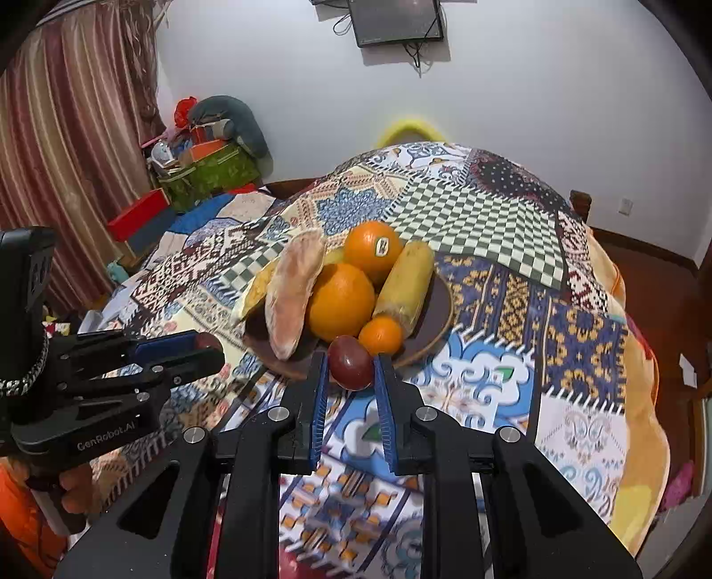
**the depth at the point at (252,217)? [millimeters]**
It's about 908 millimeters away.

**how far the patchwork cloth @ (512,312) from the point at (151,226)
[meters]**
My estimate is 1.225 meters.

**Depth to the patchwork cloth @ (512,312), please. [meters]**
It's 0.222 meters away.

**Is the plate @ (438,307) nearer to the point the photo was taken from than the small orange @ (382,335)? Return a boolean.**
false

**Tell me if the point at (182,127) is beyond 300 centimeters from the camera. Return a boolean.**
false

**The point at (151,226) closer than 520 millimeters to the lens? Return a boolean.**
false

